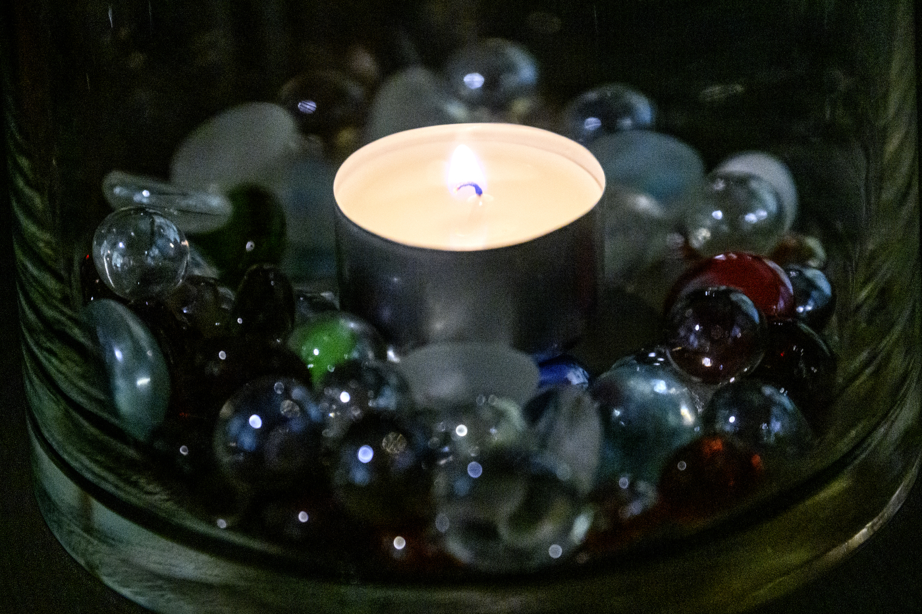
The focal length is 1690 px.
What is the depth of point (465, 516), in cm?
19.0
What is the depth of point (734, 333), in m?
0.212
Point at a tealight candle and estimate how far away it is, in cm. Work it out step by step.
Location: (470, 236)
Endpoints: (338, 226), (597, 244)
Apparent size = sqrt((597 - 338)**2 + (244 - 226)**2) = 260 px
Physical size ~ 3.7 cm
Depth = focal length * physical size / apparent size = 1690 * 3.7 / 260 = 24.1 cm
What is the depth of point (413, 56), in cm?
29.6
